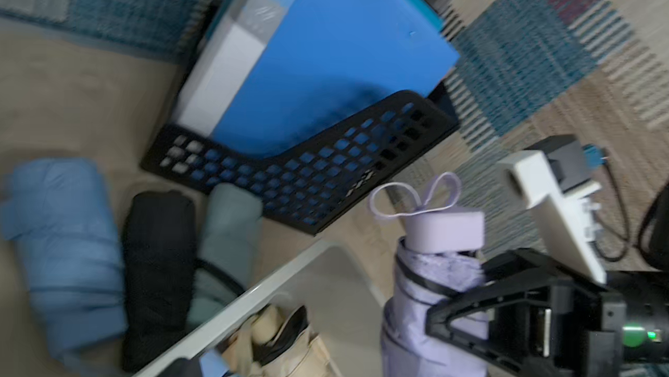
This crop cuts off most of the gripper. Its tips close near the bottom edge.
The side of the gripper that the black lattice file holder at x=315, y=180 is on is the left.
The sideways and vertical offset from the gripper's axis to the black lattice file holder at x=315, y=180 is 6.1 centimetres to the left and 11.6 centimetres down.
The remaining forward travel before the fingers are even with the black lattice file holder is 33.3 centimetres.
